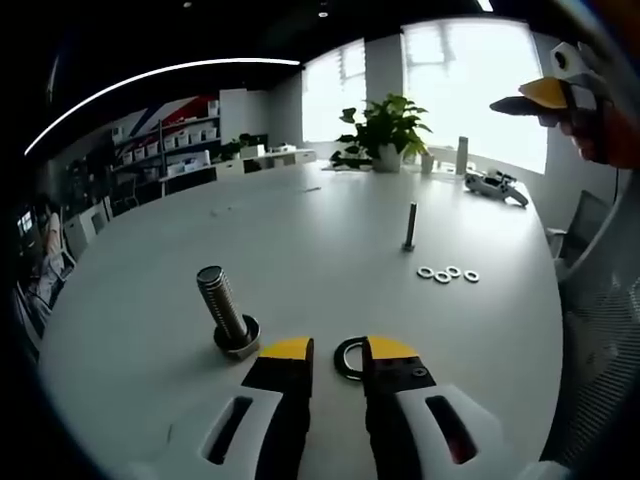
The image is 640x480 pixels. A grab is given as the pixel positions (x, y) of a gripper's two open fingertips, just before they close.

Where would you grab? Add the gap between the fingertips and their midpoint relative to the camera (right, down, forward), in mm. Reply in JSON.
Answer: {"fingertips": [[203, 323], [247, 304]], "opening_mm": 33, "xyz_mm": [-68, 43, 116]}

